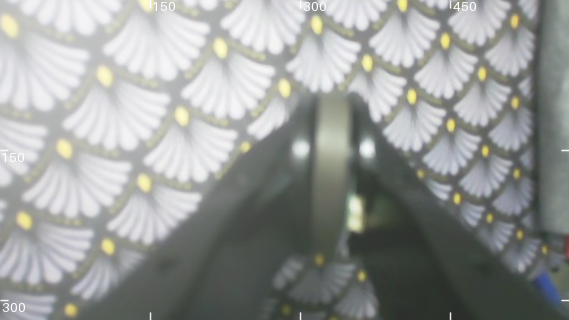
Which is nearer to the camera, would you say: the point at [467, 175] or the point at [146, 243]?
the point at [146, 243]
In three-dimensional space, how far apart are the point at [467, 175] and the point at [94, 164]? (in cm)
16.4 centimeters
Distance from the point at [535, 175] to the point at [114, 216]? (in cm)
20.4 centimeters
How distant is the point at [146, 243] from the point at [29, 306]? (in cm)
4.6 centimeters
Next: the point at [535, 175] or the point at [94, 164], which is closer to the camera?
the point at [94, 164]
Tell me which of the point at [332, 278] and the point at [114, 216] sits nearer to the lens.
the point at [114, 216]
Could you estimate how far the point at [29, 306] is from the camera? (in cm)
15.6 centimeters
